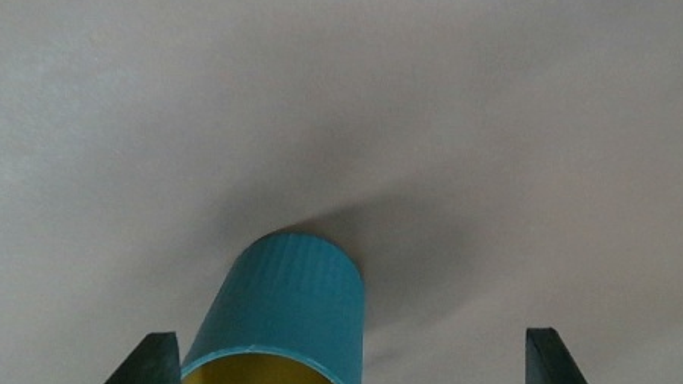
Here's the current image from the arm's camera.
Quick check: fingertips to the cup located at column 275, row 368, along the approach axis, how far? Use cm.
11.3
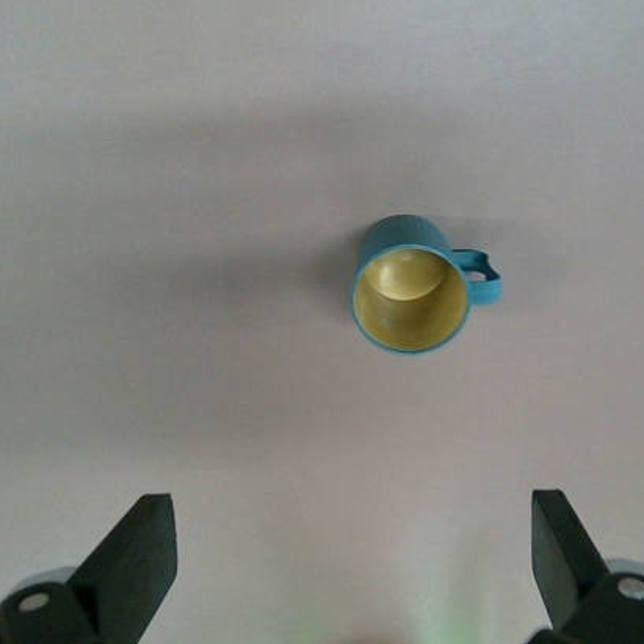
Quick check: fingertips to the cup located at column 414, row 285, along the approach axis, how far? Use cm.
34.7
